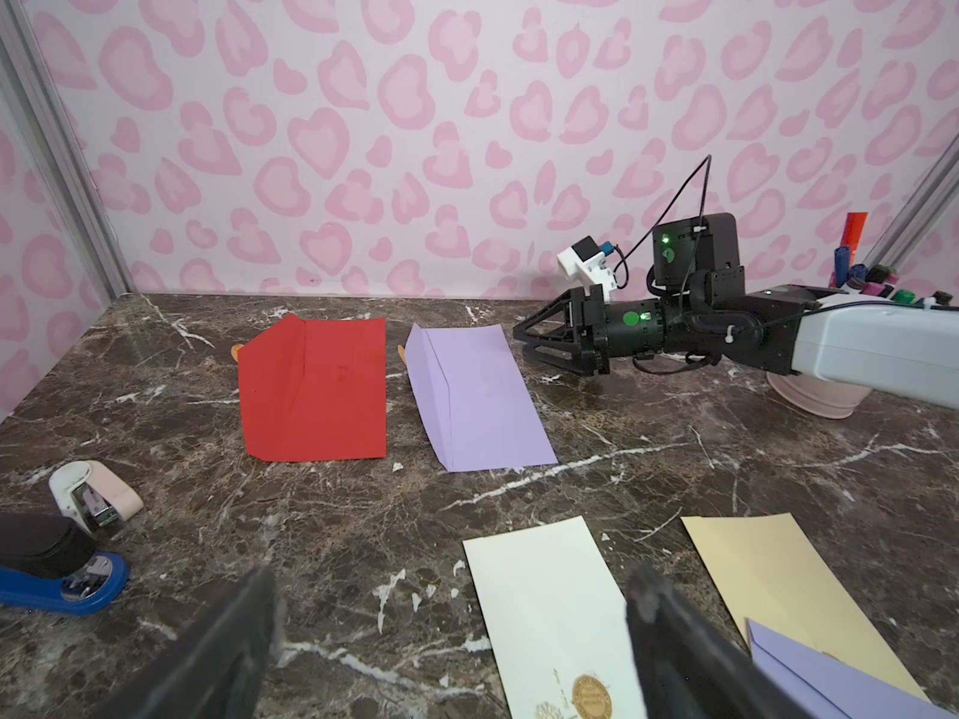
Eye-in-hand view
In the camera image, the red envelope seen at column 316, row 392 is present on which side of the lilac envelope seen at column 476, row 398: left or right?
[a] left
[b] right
[a]
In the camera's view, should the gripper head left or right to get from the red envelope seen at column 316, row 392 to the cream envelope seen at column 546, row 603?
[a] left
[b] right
[b]
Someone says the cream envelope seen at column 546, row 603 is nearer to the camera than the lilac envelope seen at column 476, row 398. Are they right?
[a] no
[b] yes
[b]
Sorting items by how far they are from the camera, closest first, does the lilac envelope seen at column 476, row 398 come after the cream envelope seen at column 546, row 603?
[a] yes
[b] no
[a]
